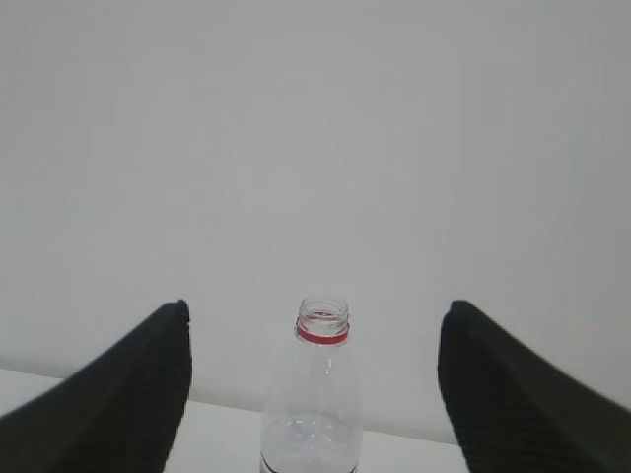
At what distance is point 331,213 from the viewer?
1.547ft

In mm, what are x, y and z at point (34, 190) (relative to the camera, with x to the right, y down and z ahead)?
(-295, -29, 508)

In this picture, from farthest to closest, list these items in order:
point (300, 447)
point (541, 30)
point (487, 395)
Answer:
point (541, 30) → point (300, 447) → point (487, 395)

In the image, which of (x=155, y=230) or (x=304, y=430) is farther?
(x=155, y=230)

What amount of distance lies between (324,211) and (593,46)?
26.7cm

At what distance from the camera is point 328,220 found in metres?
0.474

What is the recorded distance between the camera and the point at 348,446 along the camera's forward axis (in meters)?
0.292

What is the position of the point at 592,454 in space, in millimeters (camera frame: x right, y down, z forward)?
(36, 31, 63)

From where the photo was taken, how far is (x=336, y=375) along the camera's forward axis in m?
0.279

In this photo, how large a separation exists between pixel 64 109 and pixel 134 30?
10.9 cm

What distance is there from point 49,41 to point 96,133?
90 millimetres

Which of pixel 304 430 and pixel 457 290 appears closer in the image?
pixel 304 430

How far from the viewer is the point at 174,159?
0.477 m

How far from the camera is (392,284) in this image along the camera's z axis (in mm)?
483

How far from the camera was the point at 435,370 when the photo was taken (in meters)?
0.502

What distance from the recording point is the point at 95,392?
0.253 ft

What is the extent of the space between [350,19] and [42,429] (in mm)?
408
